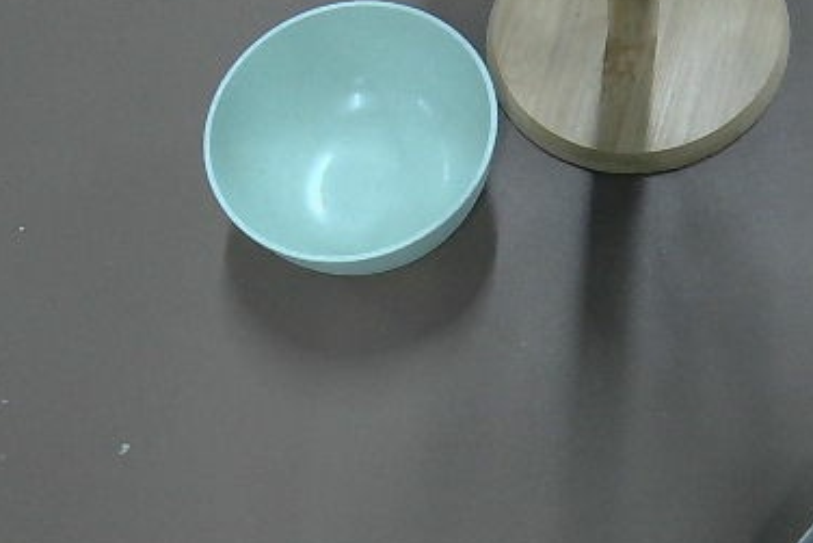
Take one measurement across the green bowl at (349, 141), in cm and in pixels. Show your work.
True span ≈ 13.0 cm
Opposite edges: (290, 258), (414, 10)
Span in the image = sqrt((414 - 290)^2 + (258 - 10)^2) = 277 px
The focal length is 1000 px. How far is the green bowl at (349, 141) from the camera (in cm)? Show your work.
Distance = focal length * true span / span in the image = 1000 * 13.0 / 277 = 46.9 cm
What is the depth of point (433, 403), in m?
0.468
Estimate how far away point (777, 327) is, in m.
0.459
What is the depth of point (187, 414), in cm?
48.1
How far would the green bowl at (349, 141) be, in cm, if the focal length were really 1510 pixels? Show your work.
Distance = focal length * true span / span in the image = 1510 * 13.0 / 277 = 70.9 cm
